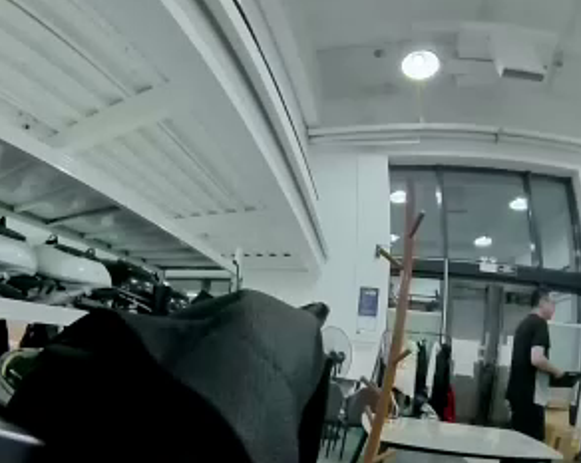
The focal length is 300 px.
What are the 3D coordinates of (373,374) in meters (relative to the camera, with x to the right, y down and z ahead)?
(1.365, 2.091, 4.389)

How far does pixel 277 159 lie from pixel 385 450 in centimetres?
210.5

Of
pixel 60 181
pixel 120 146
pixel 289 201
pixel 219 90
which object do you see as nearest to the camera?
pixel 60 181

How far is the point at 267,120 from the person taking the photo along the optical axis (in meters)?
2.193

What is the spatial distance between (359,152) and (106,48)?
4.828 metres

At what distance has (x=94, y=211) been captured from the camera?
1017 millimetres

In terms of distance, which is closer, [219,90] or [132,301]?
[132,301]

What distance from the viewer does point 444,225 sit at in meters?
5.359

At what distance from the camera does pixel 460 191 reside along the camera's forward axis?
18.147 ft

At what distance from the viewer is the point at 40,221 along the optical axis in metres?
1.087

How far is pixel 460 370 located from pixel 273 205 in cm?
396.2

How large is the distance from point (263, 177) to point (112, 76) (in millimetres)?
1295

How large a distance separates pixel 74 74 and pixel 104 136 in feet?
1.491

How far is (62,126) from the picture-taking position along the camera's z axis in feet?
6.413

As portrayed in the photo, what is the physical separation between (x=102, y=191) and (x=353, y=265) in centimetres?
456.7

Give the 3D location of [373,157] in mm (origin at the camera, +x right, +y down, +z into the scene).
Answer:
(1464, -1311, 5687)

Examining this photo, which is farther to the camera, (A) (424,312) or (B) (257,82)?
(A) (424,312)

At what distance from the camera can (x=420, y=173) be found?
19.064ft

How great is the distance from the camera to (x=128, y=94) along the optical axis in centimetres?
181.9

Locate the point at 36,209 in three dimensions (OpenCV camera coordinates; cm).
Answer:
(-102.2, -16.1, 99.4)

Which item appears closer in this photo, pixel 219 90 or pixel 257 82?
pixel 219 90

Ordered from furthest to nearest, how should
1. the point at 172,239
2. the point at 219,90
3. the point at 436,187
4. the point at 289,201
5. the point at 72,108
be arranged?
the point at 436,187 → the point at 289,201 → the point at 72,108 → the point at 219,90 → the point at 172,239

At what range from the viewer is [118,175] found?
2.718 meters
